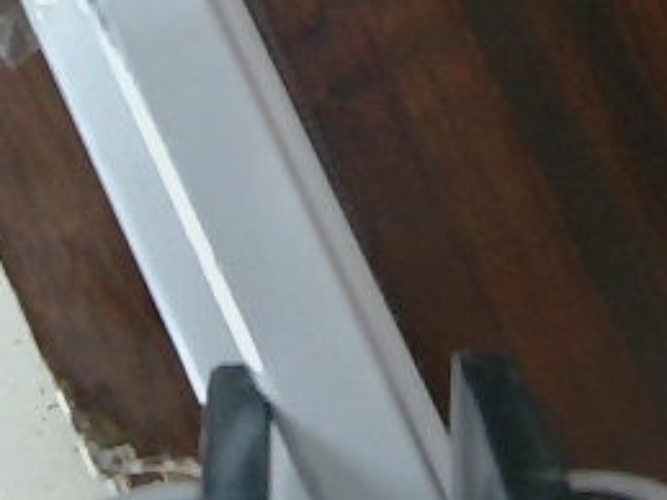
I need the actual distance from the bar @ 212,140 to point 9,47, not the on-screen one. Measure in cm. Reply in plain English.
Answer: The segment joining the bar @ 212,140 and point 9,47 has a length of 4.9 centimeters.
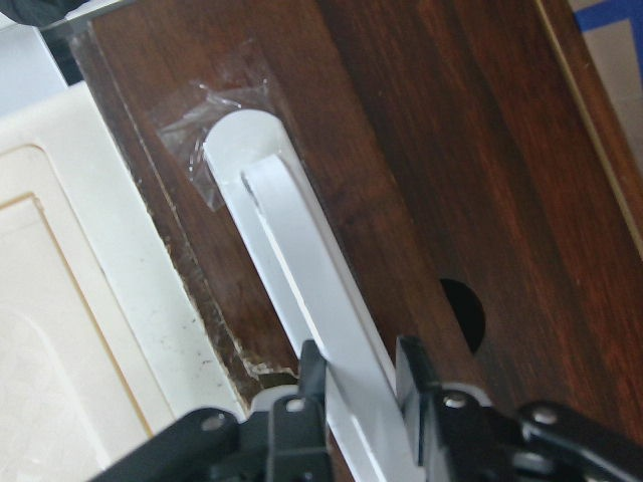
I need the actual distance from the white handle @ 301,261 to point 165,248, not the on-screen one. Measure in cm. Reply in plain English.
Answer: The segment joining the white handle @ 301,261 and point 165,248 has a length of 7.0 centimeters.
